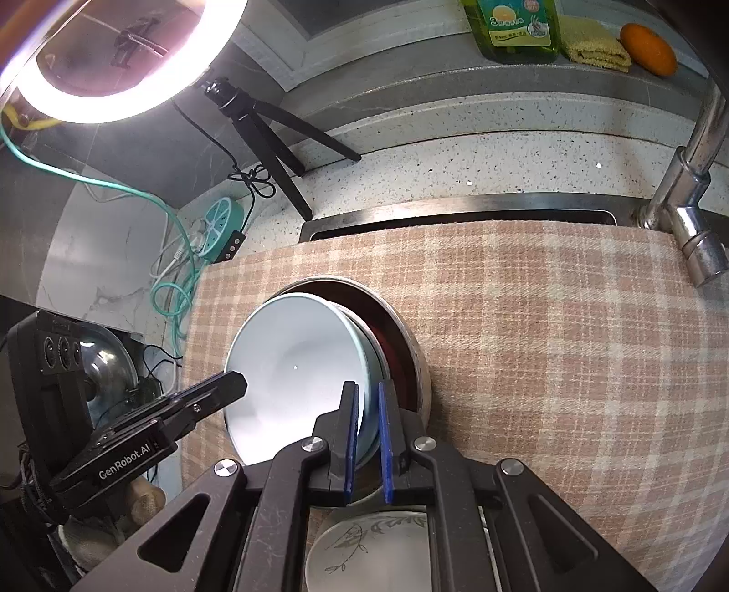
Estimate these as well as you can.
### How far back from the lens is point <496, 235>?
~7.6 inches

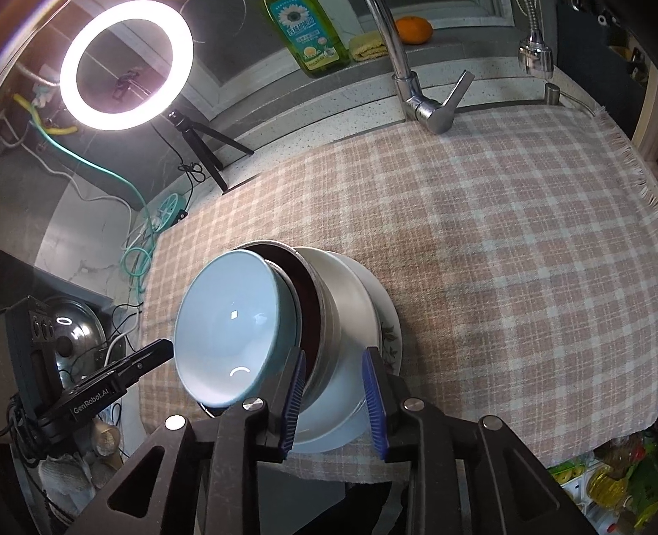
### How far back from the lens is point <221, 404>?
~5.2 inches

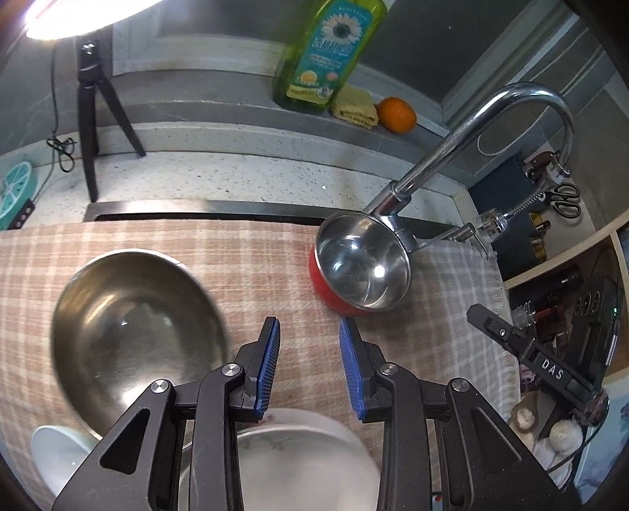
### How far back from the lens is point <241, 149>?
~13.1 inches

